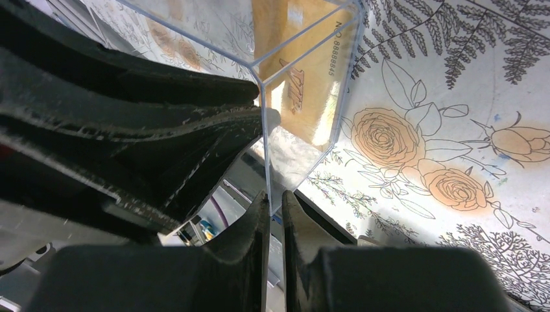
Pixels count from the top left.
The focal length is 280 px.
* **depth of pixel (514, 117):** 9.9 cm
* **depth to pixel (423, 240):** 17.7 cm
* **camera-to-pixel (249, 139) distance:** 15.5 cm
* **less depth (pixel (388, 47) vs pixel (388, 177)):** pixel (388, 47)
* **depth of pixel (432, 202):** 15.2 cm
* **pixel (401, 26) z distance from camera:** 10.6 cm
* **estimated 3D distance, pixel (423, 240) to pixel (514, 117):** 10.2 cm
